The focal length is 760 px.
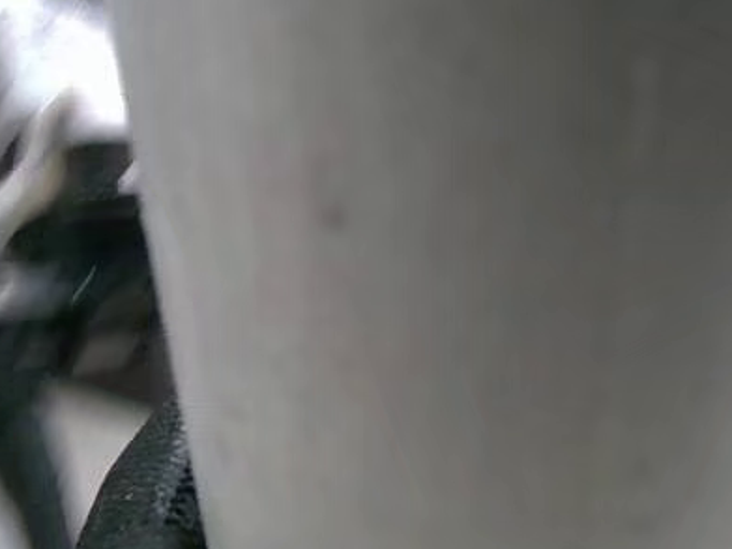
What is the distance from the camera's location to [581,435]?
0.169ft

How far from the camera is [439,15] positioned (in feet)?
0.13

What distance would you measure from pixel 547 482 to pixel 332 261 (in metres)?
0.02

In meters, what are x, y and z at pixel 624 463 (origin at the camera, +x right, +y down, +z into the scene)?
(0.018, 0.013, 0.053)

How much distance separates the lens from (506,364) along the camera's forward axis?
50mm

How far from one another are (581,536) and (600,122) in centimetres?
3.1

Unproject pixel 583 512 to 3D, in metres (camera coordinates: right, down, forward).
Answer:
(0.015, 0.017, 0.055)

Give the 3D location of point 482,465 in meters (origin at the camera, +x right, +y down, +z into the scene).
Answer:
(0.008, 0.013, 0.053)

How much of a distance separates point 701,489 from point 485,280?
0.02 meters

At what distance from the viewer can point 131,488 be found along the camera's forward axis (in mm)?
67

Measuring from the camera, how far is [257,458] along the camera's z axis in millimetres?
59

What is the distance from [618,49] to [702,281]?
0.052 feet

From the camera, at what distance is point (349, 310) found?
0.164ft

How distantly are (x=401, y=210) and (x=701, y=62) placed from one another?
1.9cm

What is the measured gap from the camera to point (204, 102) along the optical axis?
0.159 feet

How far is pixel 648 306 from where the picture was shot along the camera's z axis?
47 millimetres

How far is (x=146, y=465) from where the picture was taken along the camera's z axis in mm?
70
